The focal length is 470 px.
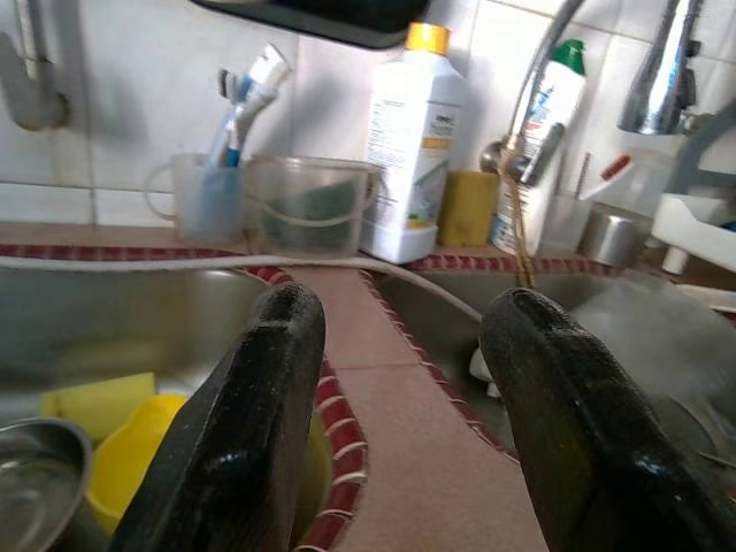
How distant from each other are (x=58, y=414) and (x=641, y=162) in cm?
69.2

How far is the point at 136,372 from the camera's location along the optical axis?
1.426 ft

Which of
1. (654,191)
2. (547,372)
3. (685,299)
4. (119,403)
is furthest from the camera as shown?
(654,191)

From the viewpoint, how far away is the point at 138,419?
0.356 metres

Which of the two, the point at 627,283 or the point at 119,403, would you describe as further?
the point at 627,283

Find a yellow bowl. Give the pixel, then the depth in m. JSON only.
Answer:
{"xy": [128, 450], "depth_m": 0.332}

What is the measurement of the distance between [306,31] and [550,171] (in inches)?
11.88

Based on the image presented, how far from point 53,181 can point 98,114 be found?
7.6 centimetres

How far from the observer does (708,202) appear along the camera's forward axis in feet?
2.026

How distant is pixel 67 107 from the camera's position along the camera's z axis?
1.329 feet

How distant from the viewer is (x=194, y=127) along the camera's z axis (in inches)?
17.70

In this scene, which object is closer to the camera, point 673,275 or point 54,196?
point 54,196

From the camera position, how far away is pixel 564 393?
0.221ft

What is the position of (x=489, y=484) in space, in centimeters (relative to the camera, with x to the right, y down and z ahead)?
(5.5, 9.9, 21.4)

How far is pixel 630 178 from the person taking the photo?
578 millimetres

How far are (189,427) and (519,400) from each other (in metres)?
0.058

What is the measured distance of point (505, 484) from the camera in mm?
215

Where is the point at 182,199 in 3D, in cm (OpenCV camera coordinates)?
(-17.2, -6.6, 42.1)

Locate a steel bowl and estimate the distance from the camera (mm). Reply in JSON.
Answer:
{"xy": [29, 489], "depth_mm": 345}
